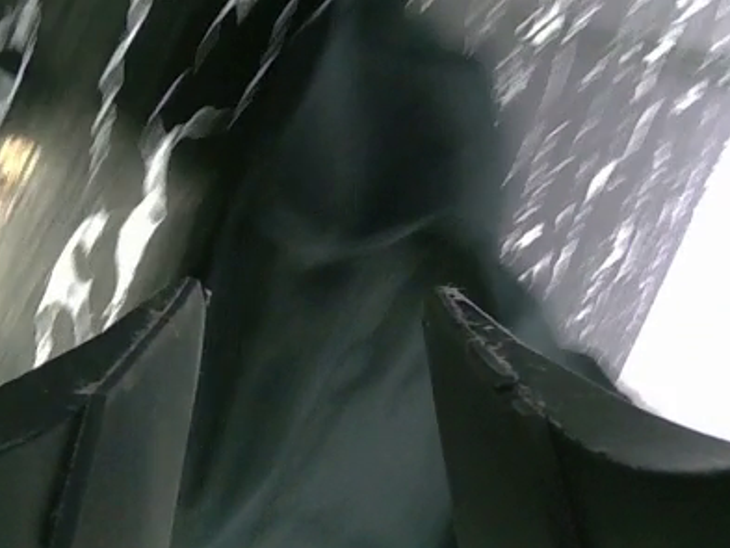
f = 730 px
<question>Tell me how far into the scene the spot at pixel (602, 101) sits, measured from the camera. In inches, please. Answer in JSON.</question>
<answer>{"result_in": 16.9}</answer>
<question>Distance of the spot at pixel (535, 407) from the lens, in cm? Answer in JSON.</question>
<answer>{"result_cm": 8.4}</answer>
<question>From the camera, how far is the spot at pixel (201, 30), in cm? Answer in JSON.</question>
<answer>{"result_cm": 17.3}</answer>
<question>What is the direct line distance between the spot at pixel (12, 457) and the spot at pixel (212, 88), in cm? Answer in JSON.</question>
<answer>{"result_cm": 13.7}</answer>
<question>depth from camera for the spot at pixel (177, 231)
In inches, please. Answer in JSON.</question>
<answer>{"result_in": 7.6}</answer>
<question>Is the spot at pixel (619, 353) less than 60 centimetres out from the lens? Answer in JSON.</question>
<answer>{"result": false}</answer>
